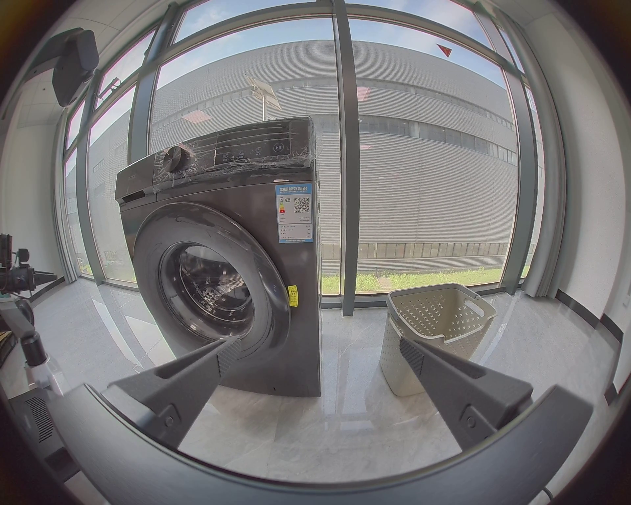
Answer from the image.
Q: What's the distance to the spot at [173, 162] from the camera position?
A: 268 millimetres from the camera.
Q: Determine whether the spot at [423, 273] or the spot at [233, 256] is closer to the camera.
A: The spot at [233, 256] is closer to the camera.
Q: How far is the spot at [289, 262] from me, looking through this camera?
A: Close to 339 millimetres.
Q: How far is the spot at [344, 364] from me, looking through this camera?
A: Estimated at 662 millimetres.
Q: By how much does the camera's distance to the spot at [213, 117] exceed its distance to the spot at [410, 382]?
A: Estimated 325 millimetres.
